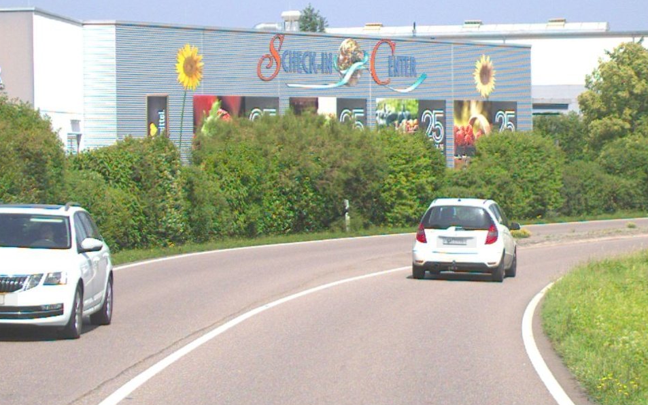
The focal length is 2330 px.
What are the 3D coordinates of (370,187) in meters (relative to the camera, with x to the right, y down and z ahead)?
(1.39, -0.44, 68.89)

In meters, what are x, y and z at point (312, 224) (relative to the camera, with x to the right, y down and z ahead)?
(-0.32, 0.62, 65.99)

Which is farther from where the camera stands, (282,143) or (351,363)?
(282,143)

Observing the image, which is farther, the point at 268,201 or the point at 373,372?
the point at 268,201

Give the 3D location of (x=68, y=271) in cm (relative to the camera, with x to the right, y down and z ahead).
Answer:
(-278, 74, 2535)

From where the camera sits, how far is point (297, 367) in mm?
21733

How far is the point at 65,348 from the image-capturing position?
24.1 m

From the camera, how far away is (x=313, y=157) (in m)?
65.5

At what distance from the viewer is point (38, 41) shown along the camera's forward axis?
238ft

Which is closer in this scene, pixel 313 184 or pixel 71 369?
pixel 71 369

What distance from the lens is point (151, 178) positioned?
175 ft

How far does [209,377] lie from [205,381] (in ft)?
2.12

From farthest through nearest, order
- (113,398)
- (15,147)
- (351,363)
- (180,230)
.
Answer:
(180,230)
(15,147)
(351,363)
(113,398)

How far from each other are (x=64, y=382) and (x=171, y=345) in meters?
4.99

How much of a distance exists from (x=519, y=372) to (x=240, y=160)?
41.0 metres

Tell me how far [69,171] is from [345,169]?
2345cm

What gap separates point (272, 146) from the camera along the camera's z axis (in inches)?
2487

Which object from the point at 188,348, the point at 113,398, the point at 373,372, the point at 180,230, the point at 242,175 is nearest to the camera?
the point at 113,398

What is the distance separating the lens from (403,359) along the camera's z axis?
75.2 feet

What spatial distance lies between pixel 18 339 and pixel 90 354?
7.37ft

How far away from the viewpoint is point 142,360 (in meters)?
22.2

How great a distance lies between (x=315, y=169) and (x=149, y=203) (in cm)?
1311

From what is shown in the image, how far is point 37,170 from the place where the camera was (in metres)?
42.3
